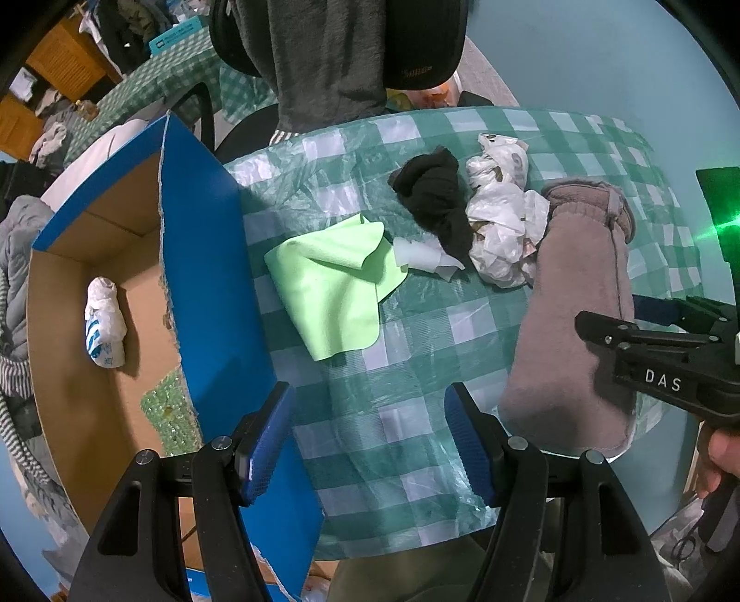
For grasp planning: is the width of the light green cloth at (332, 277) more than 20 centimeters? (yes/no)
No
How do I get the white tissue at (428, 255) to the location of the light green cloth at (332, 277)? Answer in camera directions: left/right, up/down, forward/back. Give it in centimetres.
left: 7, down: 1 and forward: 1
